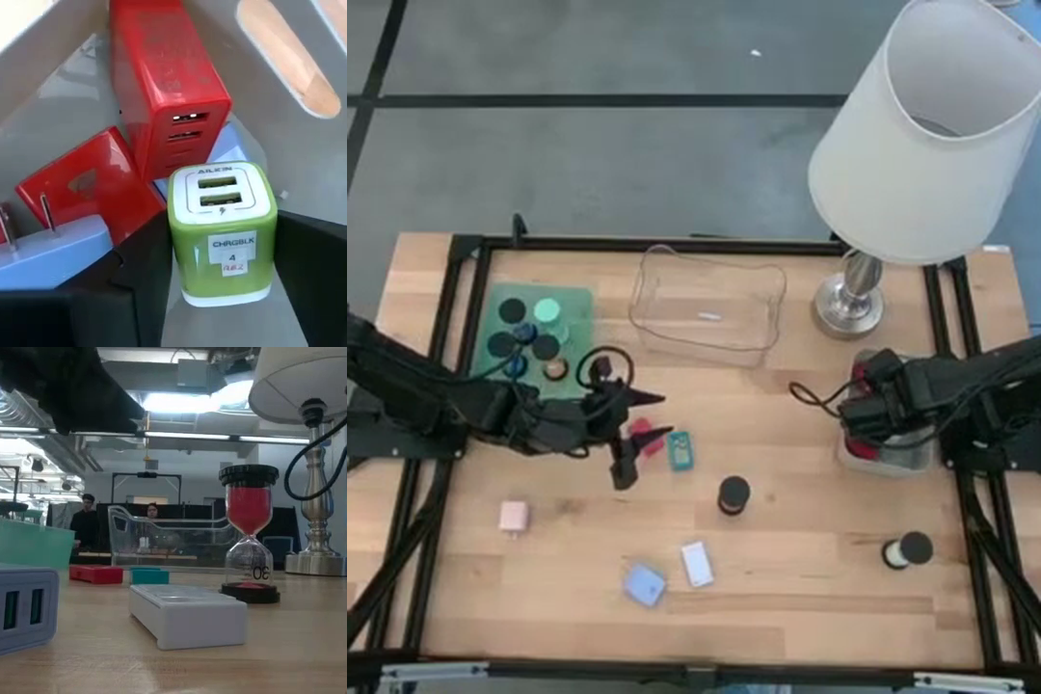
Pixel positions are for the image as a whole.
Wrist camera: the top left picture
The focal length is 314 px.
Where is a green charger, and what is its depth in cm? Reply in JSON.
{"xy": [220, 231], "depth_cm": 8.9}
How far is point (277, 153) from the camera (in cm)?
16.5
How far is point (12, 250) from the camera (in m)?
0.102
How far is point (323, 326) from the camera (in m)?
0.071
